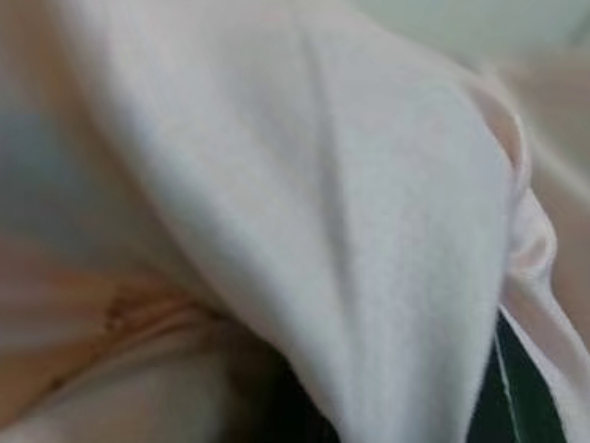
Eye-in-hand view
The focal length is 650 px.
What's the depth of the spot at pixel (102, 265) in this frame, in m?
0.089 m

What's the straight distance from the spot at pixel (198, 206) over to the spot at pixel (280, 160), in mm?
10 mm

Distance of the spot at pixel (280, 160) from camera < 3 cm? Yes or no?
no

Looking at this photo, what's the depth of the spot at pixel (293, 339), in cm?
6.2 cm

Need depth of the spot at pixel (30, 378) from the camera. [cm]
9.7 cm

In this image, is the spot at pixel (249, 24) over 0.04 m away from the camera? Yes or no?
yes

